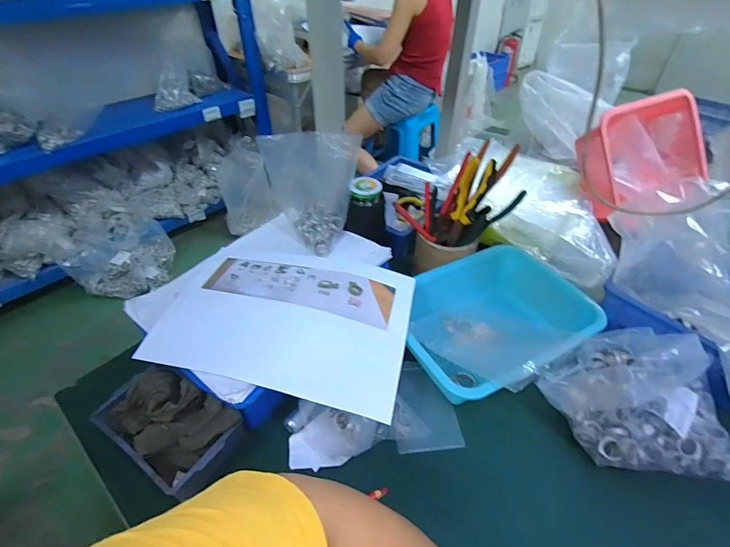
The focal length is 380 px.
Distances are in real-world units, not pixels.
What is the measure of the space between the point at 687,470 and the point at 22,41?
1.809m

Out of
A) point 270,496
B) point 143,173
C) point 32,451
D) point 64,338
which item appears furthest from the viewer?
point 143,173

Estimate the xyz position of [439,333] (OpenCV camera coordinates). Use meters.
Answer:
(0.107, 0.086, 0.550)

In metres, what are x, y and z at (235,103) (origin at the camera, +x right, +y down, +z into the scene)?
(-0.598, -0.779, 1.732)

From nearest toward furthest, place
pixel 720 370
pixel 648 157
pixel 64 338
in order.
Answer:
pixel 720 370, pixel 648 157, pixel 64 338

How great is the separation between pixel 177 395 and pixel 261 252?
0.723 ft

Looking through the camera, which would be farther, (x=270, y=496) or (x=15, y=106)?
(x=15, y=106)

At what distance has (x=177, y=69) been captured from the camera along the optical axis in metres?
1.550

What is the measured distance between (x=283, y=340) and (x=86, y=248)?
153.0 cm

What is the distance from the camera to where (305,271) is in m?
0.520

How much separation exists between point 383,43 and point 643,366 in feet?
5.588

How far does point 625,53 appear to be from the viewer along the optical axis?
792mm

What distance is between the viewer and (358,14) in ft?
6.888

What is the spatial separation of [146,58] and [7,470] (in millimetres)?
1484

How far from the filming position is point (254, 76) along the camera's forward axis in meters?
1.724

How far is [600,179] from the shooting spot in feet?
2.194

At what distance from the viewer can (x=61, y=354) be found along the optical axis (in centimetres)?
153.8

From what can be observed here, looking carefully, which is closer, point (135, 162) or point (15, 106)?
point (15, 106)

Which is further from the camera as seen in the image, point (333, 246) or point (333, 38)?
point (333, 246)

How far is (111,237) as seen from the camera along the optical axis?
1.663 meters

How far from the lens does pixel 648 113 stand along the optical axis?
0.807 m

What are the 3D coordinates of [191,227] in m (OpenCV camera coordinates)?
(-0.837, -0.221, 1.814)

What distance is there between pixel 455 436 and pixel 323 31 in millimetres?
507
